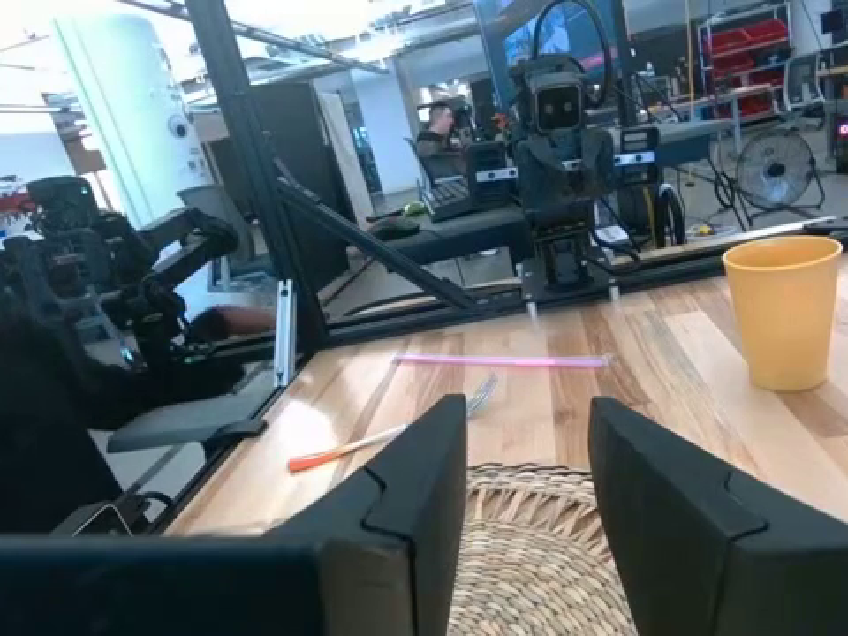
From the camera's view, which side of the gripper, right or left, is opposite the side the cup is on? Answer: left
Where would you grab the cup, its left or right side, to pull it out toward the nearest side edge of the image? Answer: right
